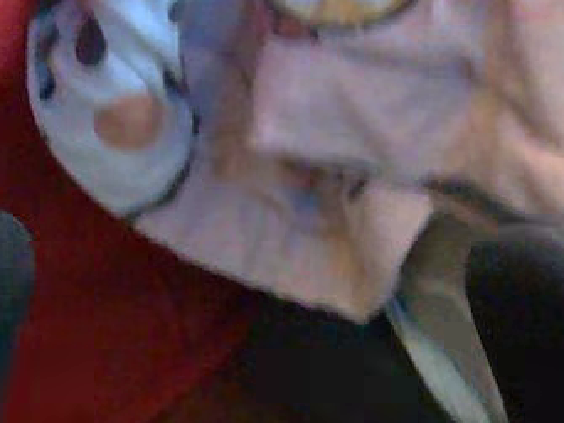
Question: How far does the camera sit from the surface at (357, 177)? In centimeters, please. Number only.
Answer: 28.4

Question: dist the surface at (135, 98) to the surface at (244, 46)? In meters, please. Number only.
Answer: 0.059

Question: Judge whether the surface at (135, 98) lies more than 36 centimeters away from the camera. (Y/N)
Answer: N.

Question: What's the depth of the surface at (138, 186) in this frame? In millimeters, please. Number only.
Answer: 278

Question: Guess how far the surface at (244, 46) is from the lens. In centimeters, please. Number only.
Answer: 28.8

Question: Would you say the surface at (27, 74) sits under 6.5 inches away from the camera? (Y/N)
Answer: N.

